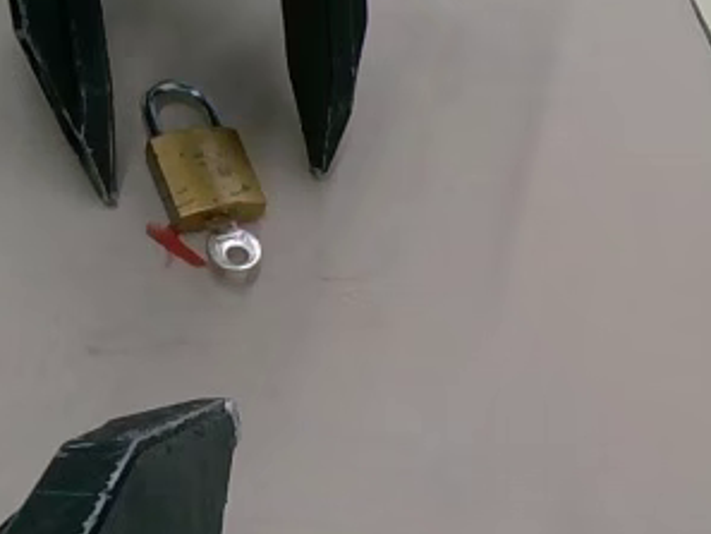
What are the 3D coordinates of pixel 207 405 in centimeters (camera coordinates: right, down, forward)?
(-1.6, 1.5, 10.2)

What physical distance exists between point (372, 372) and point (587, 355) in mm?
64

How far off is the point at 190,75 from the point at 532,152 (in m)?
0.10

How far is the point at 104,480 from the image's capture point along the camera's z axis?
73mm

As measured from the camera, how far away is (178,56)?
0.26 metres

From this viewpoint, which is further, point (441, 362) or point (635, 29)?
point (635, 29)

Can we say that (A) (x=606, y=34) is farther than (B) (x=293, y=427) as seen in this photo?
Yes

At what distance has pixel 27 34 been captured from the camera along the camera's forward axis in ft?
0.69

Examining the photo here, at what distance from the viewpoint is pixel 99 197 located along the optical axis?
0.757 ft

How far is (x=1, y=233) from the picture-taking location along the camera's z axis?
0.22 metres

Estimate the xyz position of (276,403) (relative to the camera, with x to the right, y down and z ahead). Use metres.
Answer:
(-0.017, 0.031, 0.218)

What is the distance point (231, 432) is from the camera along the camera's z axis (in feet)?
0.34

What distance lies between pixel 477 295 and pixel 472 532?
0.07 metres

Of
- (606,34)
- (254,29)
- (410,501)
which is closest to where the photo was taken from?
(410,501)

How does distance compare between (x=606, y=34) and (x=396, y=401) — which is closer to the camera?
(x=396, y=401)

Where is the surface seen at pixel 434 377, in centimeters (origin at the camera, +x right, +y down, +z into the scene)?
(2.0, 2.7, 23.5)

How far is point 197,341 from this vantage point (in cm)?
22.0

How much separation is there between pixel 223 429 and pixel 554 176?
0.662 feet

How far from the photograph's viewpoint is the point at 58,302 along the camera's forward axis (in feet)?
0.70

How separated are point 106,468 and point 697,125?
295 millimetres

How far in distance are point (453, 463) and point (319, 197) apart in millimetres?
78

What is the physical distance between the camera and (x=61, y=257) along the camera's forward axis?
0.723ft

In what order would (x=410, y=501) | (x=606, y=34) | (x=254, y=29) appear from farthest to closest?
(x=606, y=34) > (x=254, y=29) > (x=410, y=501)
